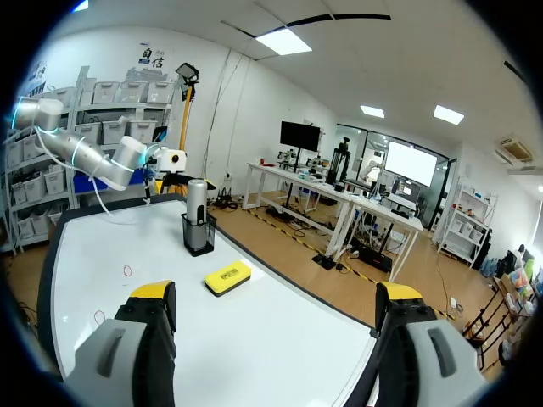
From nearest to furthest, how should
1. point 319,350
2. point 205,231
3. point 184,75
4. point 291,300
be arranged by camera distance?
point 319,350, point 291,300, point 205,231, point 184,75

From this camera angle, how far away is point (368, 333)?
0.277 metres

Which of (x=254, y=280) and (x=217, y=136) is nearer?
(x=254, y=280)

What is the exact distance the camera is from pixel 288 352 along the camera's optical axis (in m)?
0.235

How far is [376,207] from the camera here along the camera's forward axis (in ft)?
5.222

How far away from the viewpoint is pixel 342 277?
1640mm

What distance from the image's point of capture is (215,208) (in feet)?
8.754

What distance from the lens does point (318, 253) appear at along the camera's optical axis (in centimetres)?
202.2

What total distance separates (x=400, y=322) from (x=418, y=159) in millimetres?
2135

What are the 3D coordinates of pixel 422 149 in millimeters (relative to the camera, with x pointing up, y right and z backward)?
(1744, 4393, -3824)

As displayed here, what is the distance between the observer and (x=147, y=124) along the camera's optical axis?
122.9 centimetres

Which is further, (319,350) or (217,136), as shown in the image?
(217,136)

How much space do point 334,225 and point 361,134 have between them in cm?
370.7

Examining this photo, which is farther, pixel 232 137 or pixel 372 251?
pixel 232 137

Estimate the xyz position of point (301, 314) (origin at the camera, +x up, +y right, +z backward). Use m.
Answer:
(-0.225, 0.054, -0.327)

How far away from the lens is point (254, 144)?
3.212 m

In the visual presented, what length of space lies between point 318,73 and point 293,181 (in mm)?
2365

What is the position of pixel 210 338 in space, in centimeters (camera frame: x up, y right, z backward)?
(-22.6, -11.2, -23.2)

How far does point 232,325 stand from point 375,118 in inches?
218.92

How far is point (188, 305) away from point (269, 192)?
11.908 feet

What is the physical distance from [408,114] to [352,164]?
2.686 meters

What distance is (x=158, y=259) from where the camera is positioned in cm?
37.4

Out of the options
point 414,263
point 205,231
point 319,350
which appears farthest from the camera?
point 414,263
